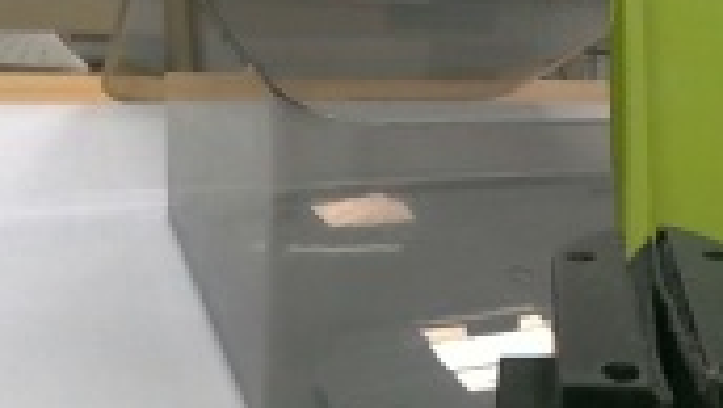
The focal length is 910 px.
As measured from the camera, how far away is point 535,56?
0.397 m

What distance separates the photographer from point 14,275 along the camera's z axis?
1.013 feet

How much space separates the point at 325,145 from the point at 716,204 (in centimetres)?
9.8

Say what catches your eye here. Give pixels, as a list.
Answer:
- clear grey plastic box [350, 233]

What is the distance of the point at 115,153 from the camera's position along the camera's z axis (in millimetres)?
397

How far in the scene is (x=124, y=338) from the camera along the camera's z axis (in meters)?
0.282

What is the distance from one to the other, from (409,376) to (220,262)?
70 millimetres

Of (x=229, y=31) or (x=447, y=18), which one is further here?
(x=447, y=18)

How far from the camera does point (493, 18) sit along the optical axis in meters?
0.381

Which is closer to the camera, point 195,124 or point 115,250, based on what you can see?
point 195,124

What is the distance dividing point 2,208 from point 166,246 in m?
0.060

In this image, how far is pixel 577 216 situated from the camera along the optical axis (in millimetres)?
219

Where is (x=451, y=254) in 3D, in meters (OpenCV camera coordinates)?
(0.021, 0.012, 0.212)

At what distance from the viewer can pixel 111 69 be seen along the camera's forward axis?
436 millimetres

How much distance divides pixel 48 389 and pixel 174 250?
82 millimetres

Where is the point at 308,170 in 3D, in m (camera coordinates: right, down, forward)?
(-0.010, -0.007, 0.198)

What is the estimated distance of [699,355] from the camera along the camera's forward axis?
0.064 metres

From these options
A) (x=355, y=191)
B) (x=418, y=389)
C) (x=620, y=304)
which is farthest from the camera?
(x=418, y=389)
